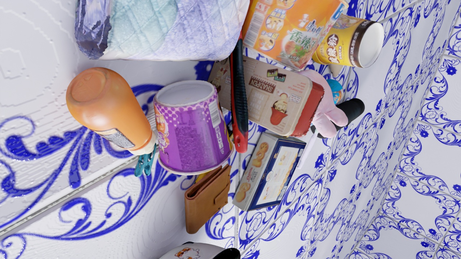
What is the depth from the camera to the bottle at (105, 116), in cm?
39.6
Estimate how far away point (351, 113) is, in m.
0.942
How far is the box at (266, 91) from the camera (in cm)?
49.9
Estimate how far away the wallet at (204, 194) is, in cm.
61.9
